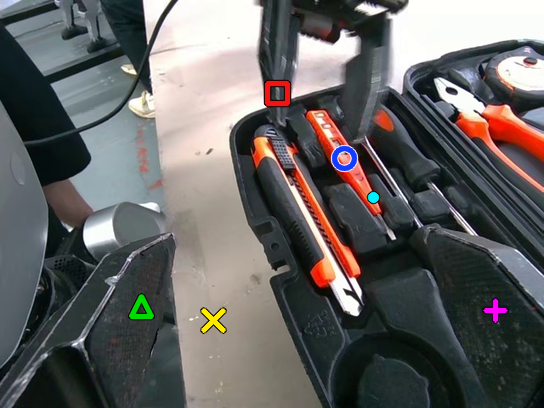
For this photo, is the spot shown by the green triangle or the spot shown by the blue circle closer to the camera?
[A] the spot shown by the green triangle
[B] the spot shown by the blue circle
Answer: A
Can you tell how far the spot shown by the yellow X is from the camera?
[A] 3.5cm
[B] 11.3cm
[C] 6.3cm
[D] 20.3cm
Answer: D
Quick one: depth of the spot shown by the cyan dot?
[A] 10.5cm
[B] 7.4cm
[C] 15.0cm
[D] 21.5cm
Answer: D
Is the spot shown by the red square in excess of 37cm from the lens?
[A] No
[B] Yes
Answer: A
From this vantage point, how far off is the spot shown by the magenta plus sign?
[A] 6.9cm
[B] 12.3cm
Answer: A
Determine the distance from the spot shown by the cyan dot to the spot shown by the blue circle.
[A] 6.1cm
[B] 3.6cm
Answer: B
